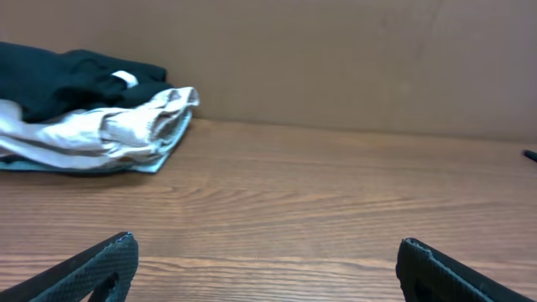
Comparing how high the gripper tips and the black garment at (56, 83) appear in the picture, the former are lower.
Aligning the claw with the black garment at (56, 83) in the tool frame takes 0.256 m left and 0.003 m up.
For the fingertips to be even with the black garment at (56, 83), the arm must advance 0.256 m.
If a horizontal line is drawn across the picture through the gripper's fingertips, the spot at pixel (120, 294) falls below it.
